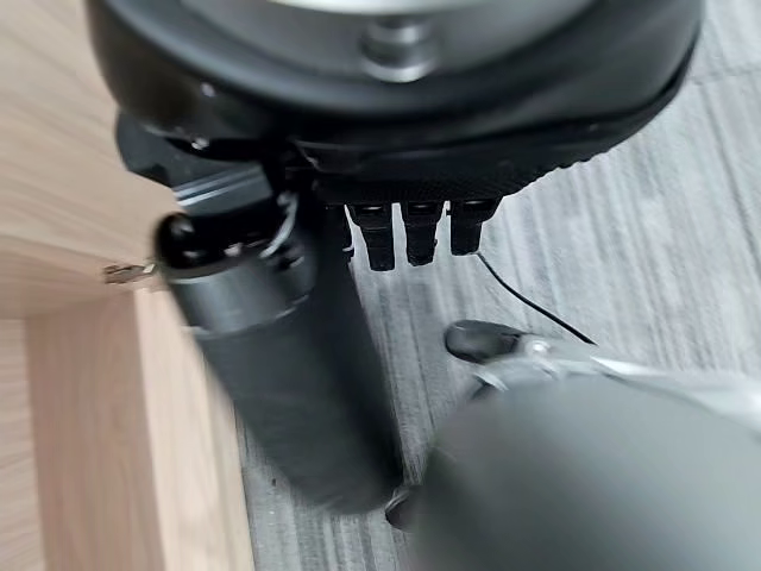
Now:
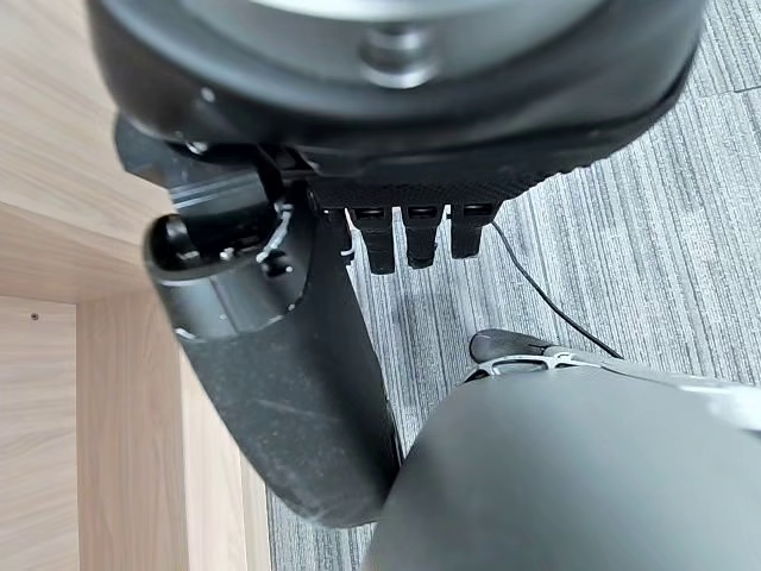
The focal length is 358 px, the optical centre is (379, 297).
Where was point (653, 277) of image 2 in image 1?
[616, 263]
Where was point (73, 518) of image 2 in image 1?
[38, 546]
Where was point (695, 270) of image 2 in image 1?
[654, 254]
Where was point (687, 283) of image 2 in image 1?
[648, 267]
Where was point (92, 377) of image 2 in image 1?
[46, 397]
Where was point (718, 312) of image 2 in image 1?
[677, 292]
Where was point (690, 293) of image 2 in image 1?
[650, 276]
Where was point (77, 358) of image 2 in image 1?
[29, 377]
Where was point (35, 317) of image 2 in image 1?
out of view
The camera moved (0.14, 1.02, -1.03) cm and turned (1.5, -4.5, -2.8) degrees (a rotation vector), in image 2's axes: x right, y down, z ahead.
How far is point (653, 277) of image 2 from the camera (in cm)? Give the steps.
Same point in image 1: (616, 263)
Lens distortion: small
With the camera's turn undone = (616, 263) rotated by (-1.5, 4.5, 2.8) degrees = (660, 284)
Parallax in x = 660 - 653 = 7 px, too small to triangulate
Depth ≈ 54.0 cm
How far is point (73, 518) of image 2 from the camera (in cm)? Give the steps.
Same point in image 1: (38, 546)
Lens distortion: too large to triangulate
Depth ≈ 48.6 cm
